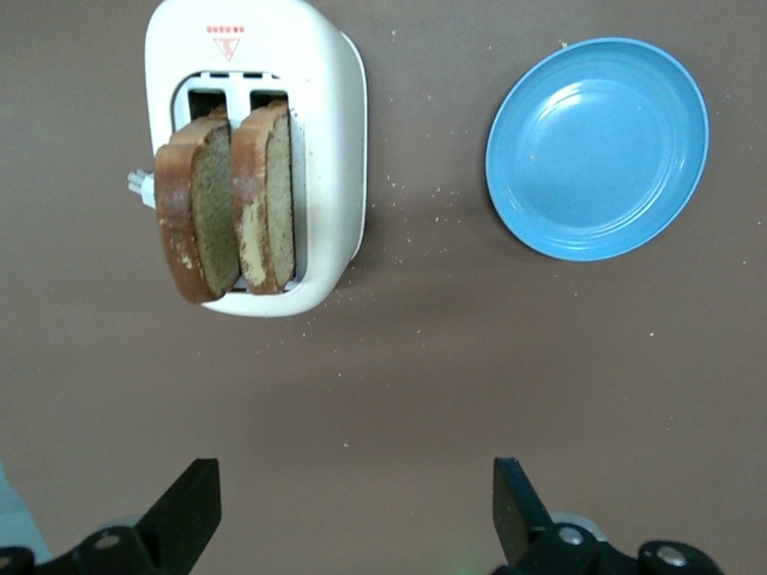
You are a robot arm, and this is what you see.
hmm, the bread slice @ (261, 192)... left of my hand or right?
left
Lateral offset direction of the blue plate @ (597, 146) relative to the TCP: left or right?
right
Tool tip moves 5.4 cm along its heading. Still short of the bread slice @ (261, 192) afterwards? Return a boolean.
true
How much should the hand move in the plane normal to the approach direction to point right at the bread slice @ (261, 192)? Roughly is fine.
6 cm to the left, 11 cm up
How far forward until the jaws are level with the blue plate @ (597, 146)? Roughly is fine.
29 cm
